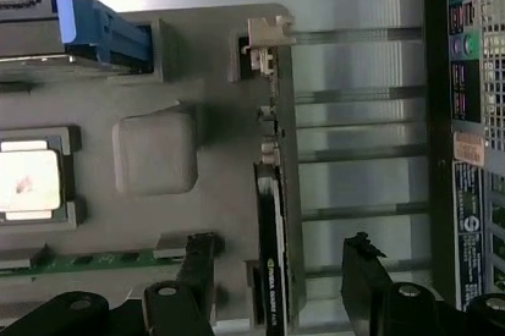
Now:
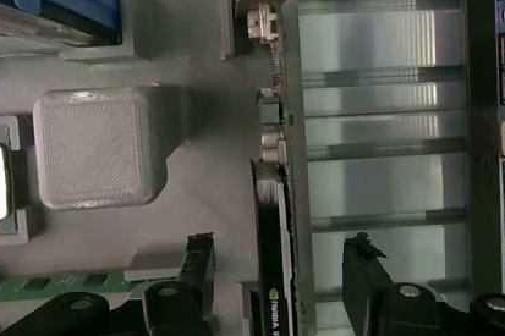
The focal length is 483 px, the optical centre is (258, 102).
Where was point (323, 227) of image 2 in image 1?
[311, 217]
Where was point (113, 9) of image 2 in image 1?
[147, 46]
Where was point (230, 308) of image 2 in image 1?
[236, 284]
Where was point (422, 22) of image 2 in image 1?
[392, 50]
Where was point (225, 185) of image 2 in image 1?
[232, 182]
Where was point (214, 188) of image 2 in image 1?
[224, 185]
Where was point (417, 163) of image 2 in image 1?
[388, 164]
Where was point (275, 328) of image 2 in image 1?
[272, 288]
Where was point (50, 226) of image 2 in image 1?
[93, 215]
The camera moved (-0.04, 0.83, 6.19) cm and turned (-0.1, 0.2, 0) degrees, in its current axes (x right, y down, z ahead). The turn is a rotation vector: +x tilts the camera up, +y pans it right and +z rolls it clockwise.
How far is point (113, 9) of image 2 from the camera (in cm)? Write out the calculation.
In image 1: (147, 46)
Lens distortion: small
Without the rotation = (147, 46) rotated by (0.1, -0.2, 0) degrees = (145, 45)
Shift in y = 45 - 9 = 36 px
Pixels from centre = 45 - 102 = -57 px
Depth = (focal length * move down - pixels from centre * move ahead) / shift = (483 * 0.83 - (-57) * 6.19) / 36 = (400.89 - (-352.83)) / 36 = 753.72 / 36 = 20.9 cm
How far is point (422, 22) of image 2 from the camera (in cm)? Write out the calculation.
In image 1: (392, 50)
Lens distortion: small
Without the rotation = (392, 50) rotated by (0.1, -0.2, 0) degrees = (390, 49)
Shift in x = 390 - 422 = -32 px
Pixels from centre = 390 - 258 = 132 px
Depth = (focal length * move right - pixels from centre * move ahead) / shift = (483 * (-0.04) - 132 * 6.19) / (-32) = (-19.32 - 817.08) / (-32) = -836.4 / (-32) = 26.1 cm
